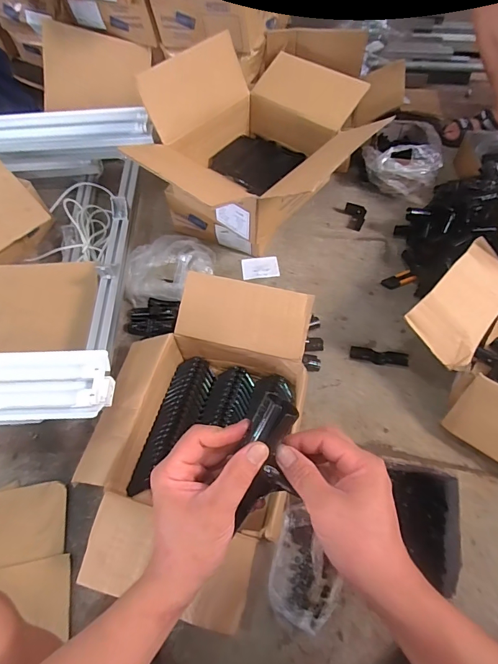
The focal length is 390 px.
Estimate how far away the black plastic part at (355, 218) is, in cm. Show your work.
Opposite edges: (357, 204), (350, 229)
Actual size ≈ 7.3 cm
Size in pixels = sqrt((357 - 350)^2 + (229 - 204)^2) = 26 px
Depth = focal length * actual size / size in pixels = 390 * 7.3 / 26 = 109.5 cm
